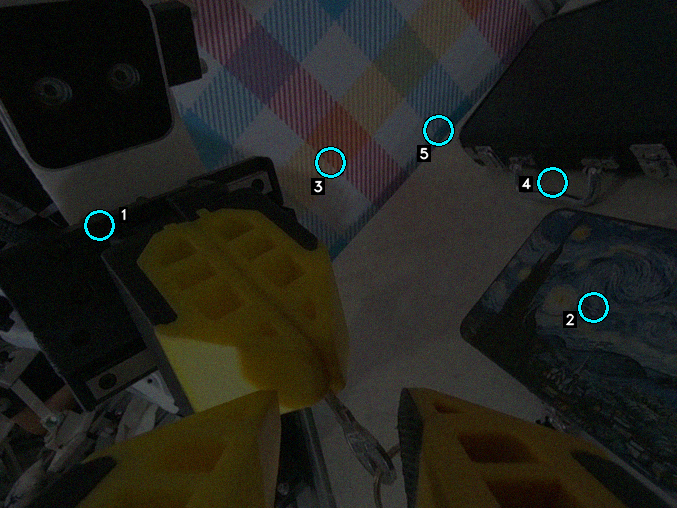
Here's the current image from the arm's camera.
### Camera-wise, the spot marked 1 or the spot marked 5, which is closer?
the spot marked 1

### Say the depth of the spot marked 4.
45.1 cm

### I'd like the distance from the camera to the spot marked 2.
25.5 cm

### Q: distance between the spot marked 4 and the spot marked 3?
39.9 cm

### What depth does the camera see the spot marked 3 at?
75.3 cm

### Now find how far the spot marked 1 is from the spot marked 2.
26.9 cm

